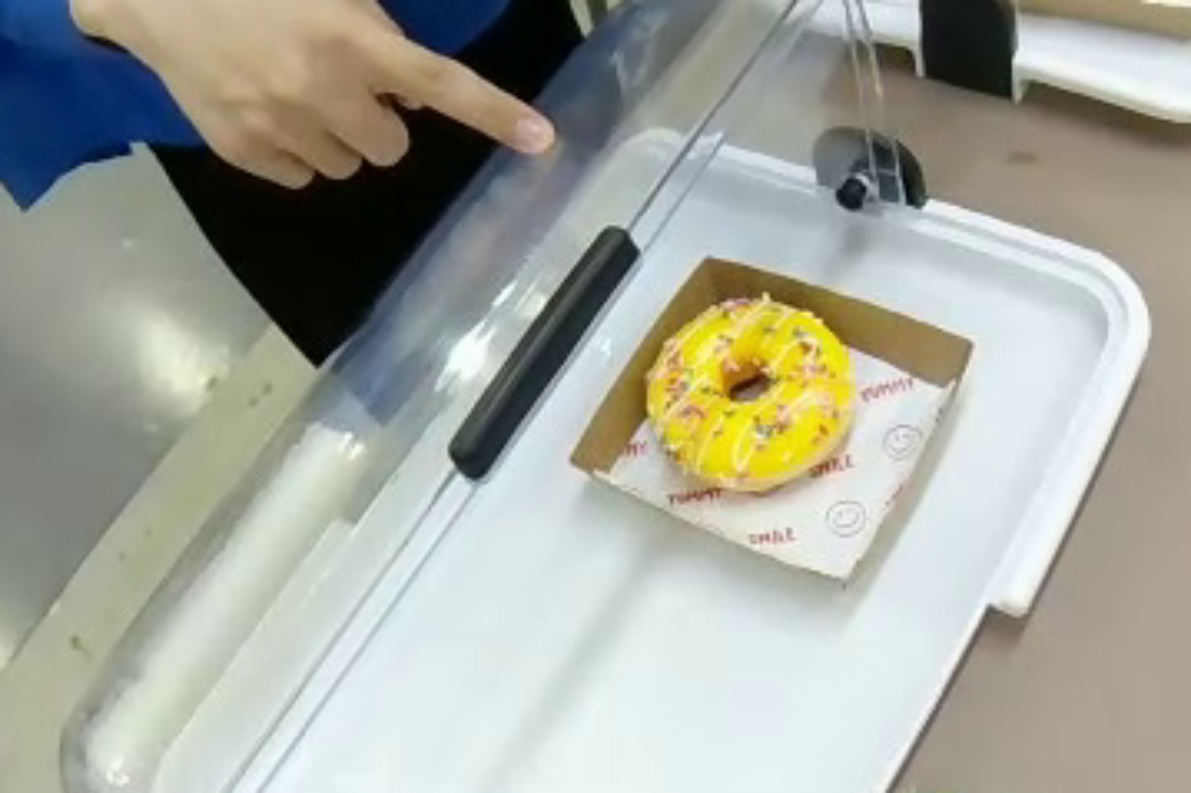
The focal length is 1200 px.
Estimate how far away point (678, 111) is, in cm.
41.1
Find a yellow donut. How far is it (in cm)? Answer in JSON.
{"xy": [751, 396], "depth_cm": 55.0}
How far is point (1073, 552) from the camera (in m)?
0.47
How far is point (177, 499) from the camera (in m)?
1.91
